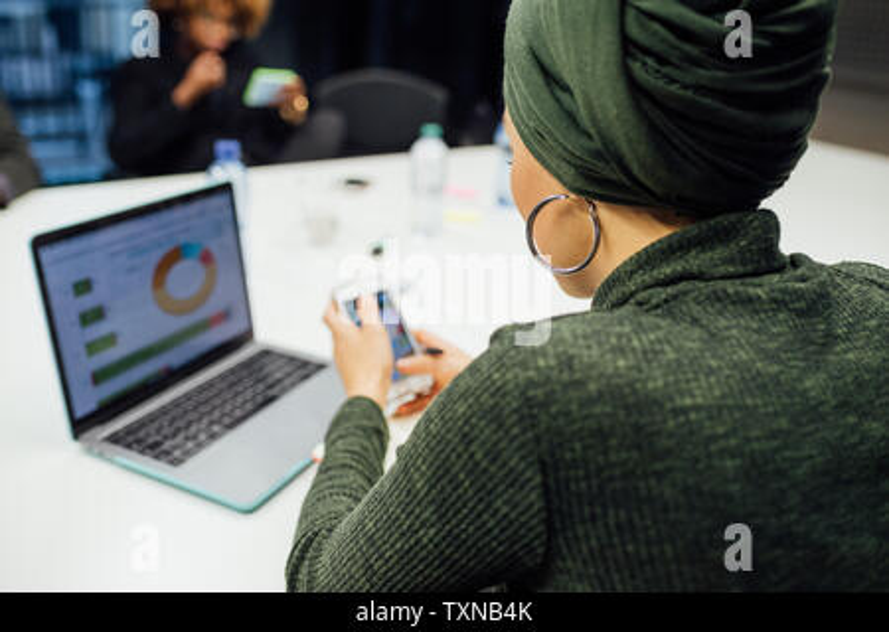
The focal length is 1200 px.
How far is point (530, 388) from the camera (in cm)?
79.9
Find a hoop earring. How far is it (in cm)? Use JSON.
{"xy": [542, 257], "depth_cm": 95.0}
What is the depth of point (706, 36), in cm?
80.6
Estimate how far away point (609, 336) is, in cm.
81.6
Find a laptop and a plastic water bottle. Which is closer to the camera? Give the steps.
Laptop: at (178, 354), depth: about 124.8 cm
Plastic water bottle: at (429, 178), depth: about 186.1 cm
Comparison: 124.8 < 186.1
Answer: laptop
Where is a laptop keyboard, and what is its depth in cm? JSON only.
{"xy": [214, 407], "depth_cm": 121.7}
